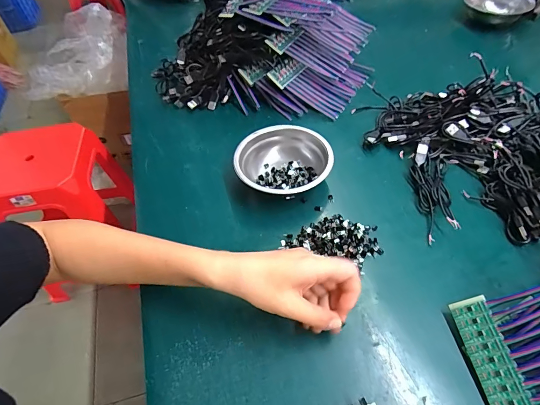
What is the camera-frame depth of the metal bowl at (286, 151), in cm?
45.5
